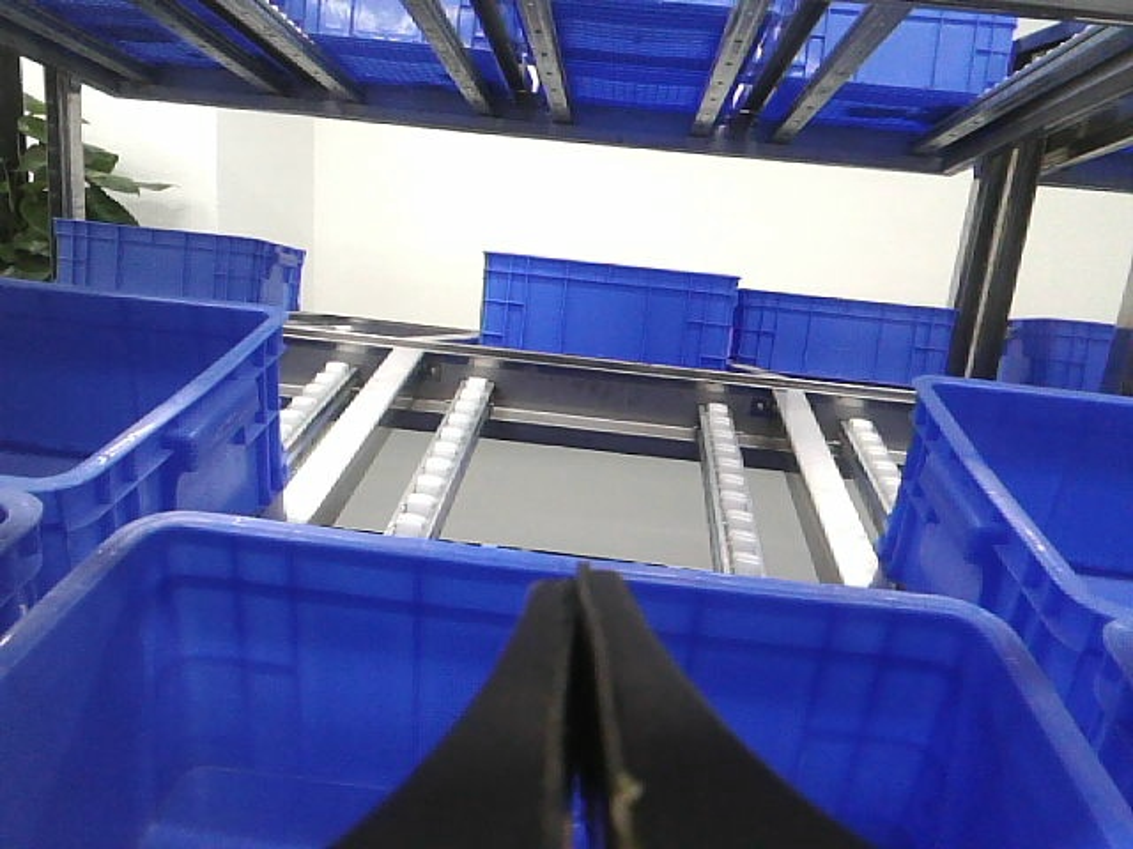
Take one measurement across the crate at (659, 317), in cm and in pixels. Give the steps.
True span ≈ 37.4 cm
Edges: (483, 299), (730, 323)
Span in pixels = √((730 - 483)² + (323 - 299)²) = 248 px
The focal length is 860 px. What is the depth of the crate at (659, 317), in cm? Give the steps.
Distance from the camera = focal length × true span / span in pixels = 860 × 37.4 / 248 = 129.7 cm
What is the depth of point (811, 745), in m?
0.441
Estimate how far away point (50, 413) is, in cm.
75.4
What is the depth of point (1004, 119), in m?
1.401
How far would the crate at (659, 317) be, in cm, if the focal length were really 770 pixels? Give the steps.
Distance from the camera = focal length × true span / span in pixels = 770 × 37.4 / 248 = 116.1 cm
